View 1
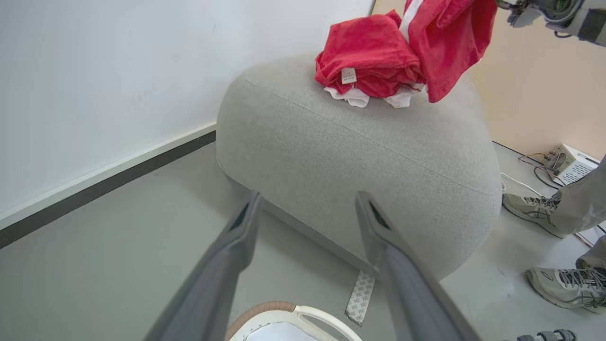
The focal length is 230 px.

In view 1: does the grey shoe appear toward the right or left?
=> right
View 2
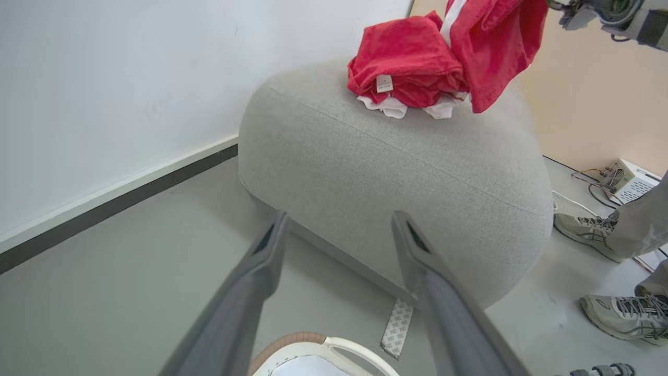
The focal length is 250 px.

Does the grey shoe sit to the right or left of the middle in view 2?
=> right
